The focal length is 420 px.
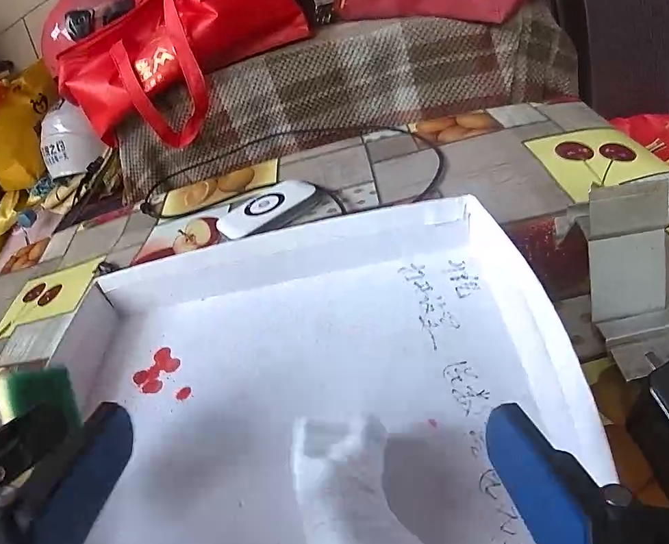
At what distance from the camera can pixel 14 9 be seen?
0.678m

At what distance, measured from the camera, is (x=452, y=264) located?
0.923 feet

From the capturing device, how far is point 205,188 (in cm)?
50.7

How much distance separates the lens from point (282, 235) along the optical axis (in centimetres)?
29.2

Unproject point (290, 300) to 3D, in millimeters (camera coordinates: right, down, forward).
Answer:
(-30, 20, 293)

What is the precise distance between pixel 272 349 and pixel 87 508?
0.623 ft

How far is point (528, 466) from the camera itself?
84mm

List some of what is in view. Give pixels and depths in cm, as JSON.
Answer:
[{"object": "sponge", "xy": [38, 388], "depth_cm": 16.2}, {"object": "grey bracket", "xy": [628, 257], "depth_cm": 20.0}, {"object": "rolled white cloth", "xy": [358, 512], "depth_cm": 13.8}]

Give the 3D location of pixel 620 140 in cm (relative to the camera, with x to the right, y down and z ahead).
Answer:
(29.6, -13.6, 34.8)

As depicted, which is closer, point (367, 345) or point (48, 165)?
point (367, 345)

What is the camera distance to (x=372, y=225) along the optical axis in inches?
11.29

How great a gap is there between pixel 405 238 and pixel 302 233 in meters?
0.071

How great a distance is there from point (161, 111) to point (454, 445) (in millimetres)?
595

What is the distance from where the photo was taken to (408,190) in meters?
0.382

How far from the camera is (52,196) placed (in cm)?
71.7

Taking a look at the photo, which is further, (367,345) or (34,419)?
(367,345)

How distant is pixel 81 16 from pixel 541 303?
81.7 centimetres

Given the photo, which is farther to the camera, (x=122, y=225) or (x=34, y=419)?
(x=122, y=225)
